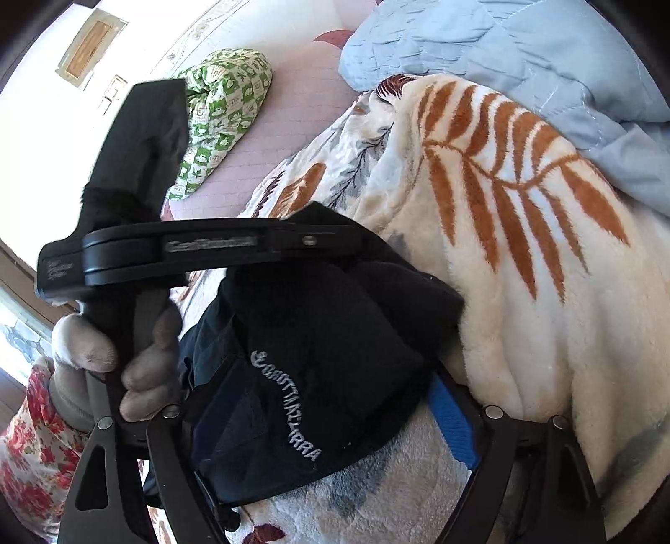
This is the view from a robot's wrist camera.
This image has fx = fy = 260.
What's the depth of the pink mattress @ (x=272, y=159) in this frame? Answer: approx. 53.5 centimeters
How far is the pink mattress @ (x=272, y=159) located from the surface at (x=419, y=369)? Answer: approx. 58.0 centimeters
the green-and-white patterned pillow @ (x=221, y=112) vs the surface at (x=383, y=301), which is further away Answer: the green-and-white patterned pillow @ (x=221, y=112)
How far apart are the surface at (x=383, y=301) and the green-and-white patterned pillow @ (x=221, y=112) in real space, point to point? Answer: approx. 50.5 centimeters
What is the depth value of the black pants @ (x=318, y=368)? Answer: approx. 10.8 centimeters
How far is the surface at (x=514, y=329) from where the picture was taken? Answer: approx. 7.6 centimeters
